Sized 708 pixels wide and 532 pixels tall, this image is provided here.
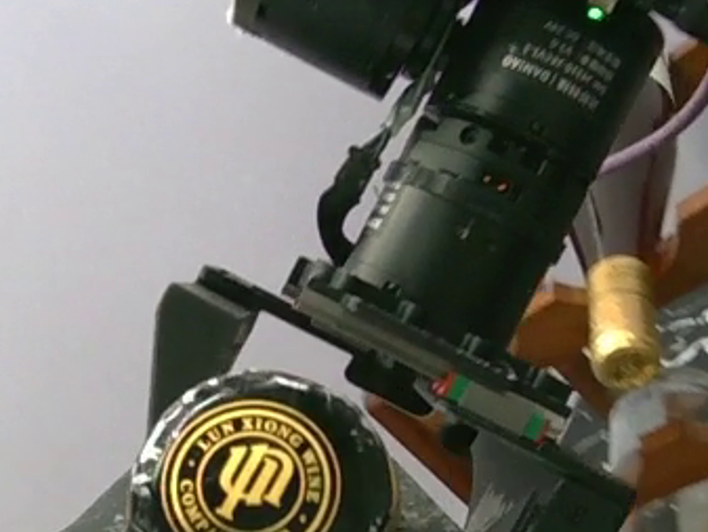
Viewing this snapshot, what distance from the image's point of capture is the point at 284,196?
0.834 metres

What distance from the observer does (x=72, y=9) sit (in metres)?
0.775

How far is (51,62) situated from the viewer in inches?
29.62

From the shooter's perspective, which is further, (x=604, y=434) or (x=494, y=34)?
(x=604, y=434)

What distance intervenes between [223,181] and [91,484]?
0.287 meters

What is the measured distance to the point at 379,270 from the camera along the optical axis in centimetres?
26.5

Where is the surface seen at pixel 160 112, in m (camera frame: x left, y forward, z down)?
(0.168, 0.792, -0.131)

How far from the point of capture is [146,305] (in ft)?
2.421

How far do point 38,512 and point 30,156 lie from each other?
0.281 metres

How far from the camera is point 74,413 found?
2.244 ft

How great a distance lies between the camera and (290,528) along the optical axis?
96 mm

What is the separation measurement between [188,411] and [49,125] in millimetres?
688

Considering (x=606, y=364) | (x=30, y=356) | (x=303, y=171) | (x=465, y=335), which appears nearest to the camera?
(x=465, y=335)

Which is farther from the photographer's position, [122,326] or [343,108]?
[343,108]

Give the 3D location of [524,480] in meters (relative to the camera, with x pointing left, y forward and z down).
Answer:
(-0.049, 0.261, 0.062)

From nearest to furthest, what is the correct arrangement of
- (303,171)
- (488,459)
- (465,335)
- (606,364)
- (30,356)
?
(465,335)
(488,459)
(606,364)
(30,356)
(303,171)

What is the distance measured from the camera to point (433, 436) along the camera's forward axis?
1.703 feet

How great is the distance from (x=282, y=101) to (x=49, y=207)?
0.247 m

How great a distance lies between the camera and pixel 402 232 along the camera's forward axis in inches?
10.37

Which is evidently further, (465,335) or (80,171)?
(80,171)

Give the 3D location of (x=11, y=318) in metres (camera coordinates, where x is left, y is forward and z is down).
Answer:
(0.263, 0.680, 0.040)

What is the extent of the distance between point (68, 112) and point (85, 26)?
0.081 meters

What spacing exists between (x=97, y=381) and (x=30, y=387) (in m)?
0.053
